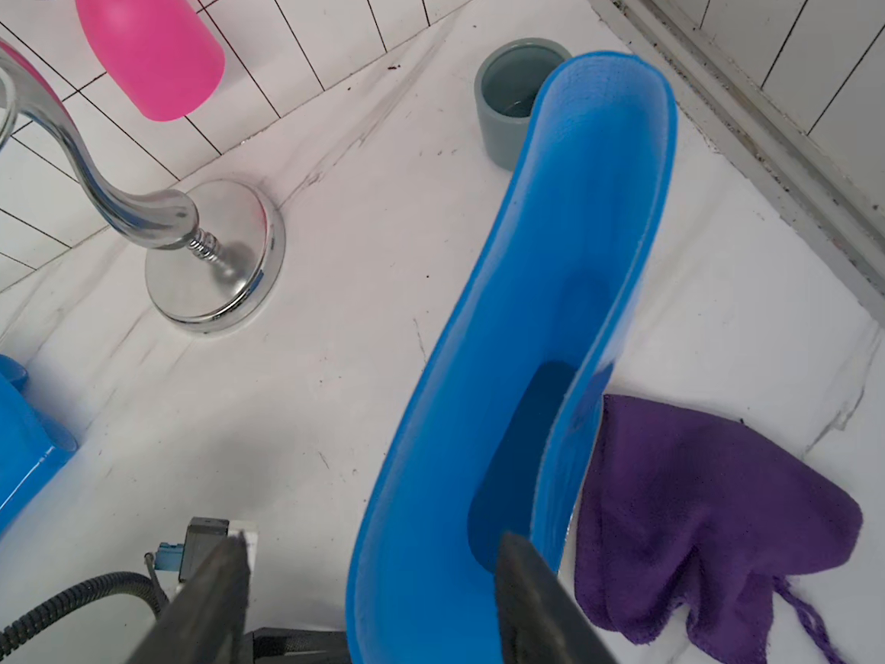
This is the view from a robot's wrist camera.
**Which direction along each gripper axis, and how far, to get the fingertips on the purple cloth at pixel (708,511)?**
Right: 7.1 inches, down: 6.1 inches, forward: 5.6 inches

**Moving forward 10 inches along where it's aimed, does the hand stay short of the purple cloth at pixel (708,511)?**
No

